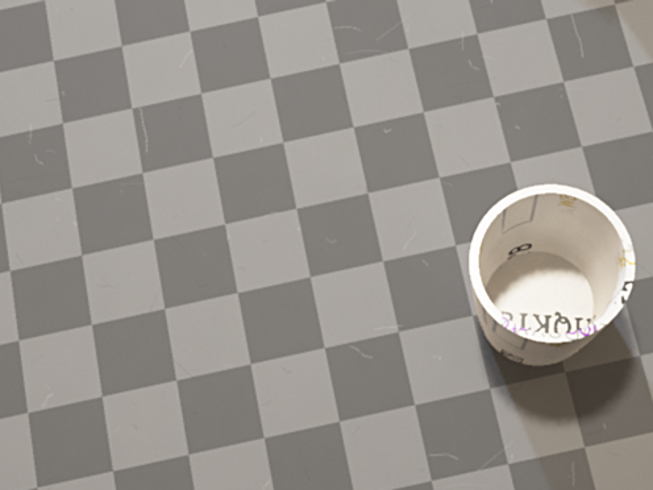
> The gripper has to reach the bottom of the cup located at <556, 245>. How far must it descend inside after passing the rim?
55 mm
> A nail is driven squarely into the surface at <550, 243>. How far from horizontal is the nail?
5°
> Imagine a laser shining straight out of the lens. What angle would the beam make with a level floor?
71°
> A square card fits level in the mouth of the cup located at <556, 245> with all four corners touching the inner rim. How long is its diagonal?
51 mm
